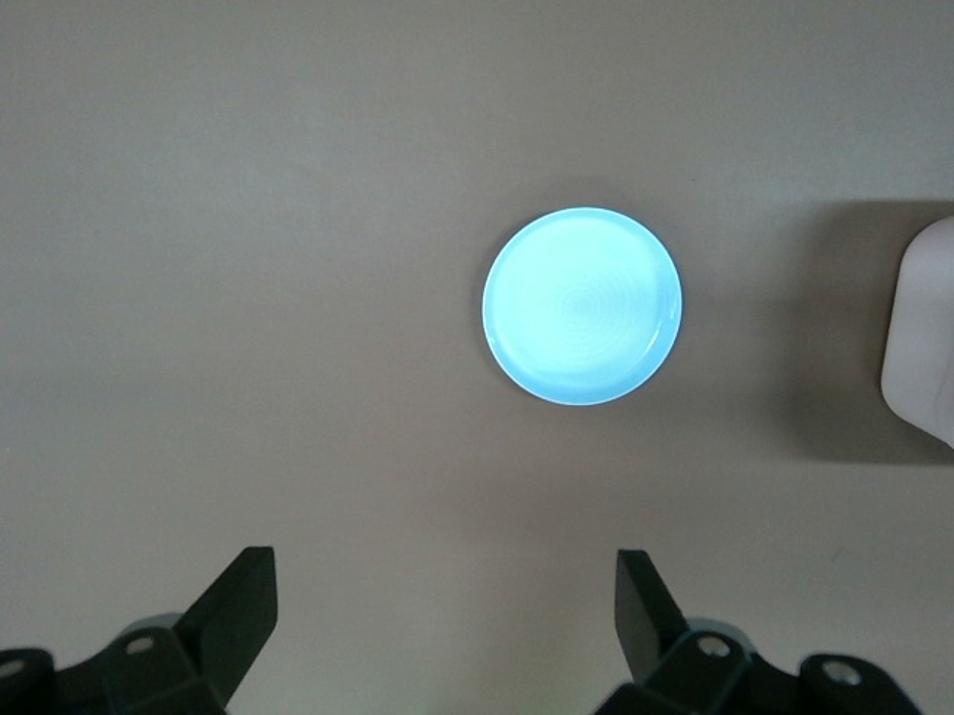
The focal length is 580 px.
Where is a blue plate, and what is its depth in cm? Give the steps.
Position in the image: (585, 307)
Edge pixels: (482, 306), (681, 306)
Apparent size = 681 - 482 = 199 px
Actual size ≈ 18.7 cm
Distance from the camera = focal length · actual size / apparent size = 580 · 18.7 / 199 = 54.5 cm
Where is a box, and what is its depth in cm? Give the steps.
Position in the image: (924, 334)
Edge pixels: (916, 237), (916, 426)
Apparent size = 426 - 237 = 189 px
Actual size ≈ 17.0 cm
Distance from the camera = focal length · actual size / apparent size = 580 · 17.0 / 189 = 52.2 cm
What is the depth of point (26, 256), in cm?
56.4
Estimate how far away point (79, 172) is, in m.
0.545
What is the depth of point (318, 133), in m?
0.533
